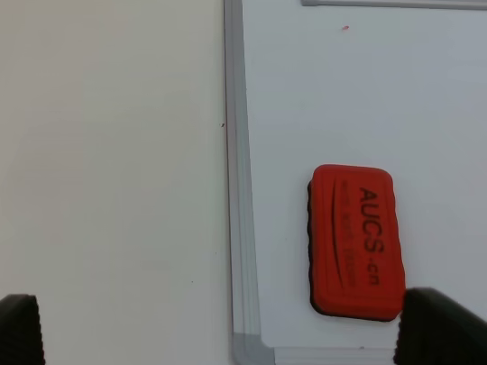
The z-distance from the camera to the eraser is 0.373 metres.
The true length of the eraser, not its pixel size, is 0.110 metres.
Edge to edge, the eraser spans 0.060 metres.
